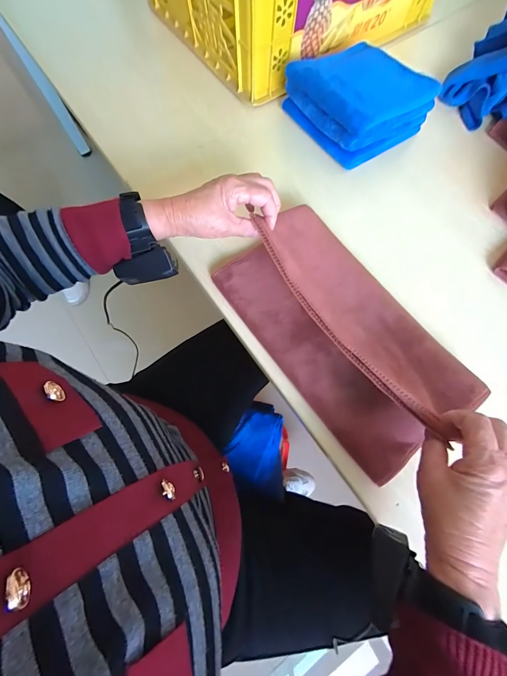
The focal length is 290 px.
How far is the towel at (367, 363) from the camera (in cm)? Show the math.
Edge pixels: (255, 246), (447, 439)
True size ~ 32.4 cm
Size in pixels = sqrt((447 - 255)**2 + (439 - 246)**2) = 272 px
Depth = focal length * true size / size in pixels = 290 * 32.4 / 272 = 34.5 cm
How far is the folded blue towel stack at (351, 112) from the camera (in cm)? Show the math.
Edge pixels: (288, 63), (416, 134)
True size ~ 22.9 cm
Size in pixels = sqrt((416 - 288)**2 + (134 - 63)**2) = 146 px
Depth = focal length * true size / size in pixels = 290 * 22.9 / 146 = 45.5 cm
